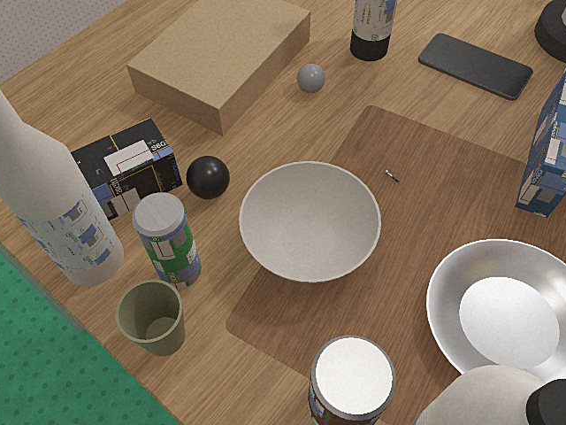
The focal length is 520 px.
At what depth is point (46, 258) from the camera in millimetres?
645

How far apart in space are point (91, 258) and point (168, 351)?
135 mm

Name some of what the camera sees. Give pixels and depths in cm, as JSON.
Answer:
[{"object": "can", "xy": [167, 238], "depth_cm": 51.9}, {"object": "phone", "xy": [476, 66], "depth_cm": 80.5}, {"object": "box", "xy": [559, 141], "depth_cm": 62.0}, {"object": "plate", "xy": [516, 312], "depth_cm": 59.9}]

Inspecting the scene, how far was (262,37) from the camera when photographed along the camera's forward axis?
0.775 metres

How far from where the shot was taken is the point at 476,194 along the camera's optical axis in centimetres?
69.0

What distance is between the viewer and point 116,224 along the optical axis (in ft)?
2.202

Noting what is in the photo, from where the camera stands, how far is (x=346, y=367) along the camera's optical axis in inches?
18.15

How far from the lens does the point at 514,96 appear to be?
0.772m

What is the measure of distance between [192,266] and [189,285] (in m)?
0.036

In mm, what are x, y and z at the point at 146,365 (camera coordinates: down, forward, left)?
(169, 573, 152)

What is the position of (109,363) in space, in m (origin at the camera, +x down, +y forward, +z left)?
(0.397, 1.358, 0.458)

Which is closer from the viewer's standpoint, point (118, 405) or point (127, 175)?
point (127, 175)

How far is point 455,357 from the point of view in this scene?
1.829ft

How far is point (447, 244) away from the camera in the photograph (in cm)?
65.1

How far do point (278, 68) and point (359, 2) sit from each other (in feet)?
0.493

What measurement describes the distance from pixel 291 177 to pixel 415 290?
20.4cm

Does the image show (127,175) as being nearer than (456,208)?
Yes
